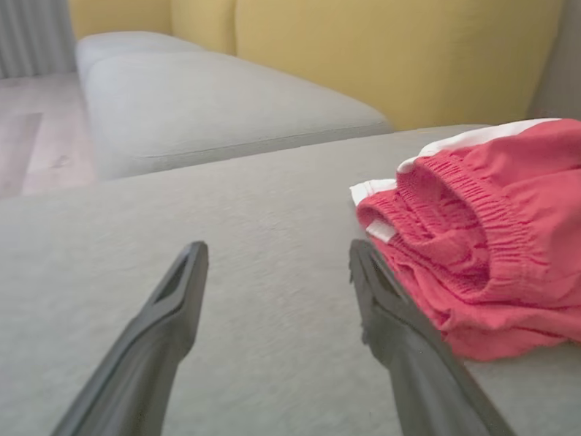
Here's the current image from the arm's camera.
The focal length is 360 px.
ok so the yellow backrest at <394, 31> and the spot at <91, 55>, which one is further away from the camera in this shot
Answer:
the spot at <91, 55>
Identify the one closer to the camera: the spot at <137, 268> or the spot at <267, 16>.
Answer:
the spot at <137, 268>
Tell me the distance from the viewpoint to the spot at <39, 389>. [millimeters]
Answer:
154 mm
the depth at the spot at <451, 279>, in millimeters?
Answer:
205 mm
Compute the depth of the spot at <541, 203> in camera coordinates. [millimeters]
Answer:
189 mm
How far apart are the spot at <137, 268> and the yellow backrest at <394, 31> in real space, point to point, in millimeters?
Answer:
741 mm
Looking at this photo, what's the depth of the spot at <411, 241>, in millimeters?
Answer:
216 mm
